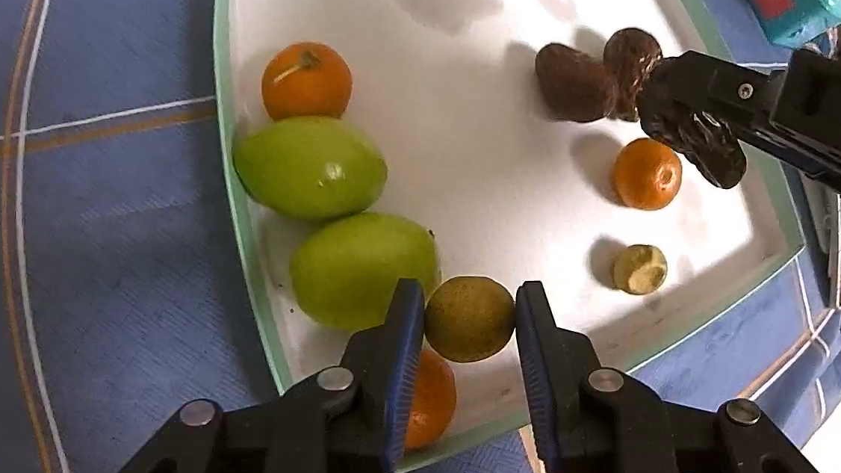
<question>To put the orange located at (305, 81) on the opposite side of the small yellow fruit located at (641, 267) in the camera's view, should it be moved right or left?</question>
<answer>right</answer>
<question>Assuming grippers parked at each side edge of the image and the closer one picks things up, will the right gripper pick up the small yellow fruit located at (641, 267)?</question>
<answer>yes</answer>
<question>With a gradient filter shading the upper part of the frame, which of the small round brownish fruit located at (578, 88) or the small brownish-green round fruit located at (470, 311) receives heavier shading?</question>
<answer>the small round brownish fruit</answer>
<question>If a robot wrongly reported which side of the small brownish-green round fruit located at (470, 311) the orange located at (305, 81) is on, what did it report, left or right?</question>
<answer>right</answer>
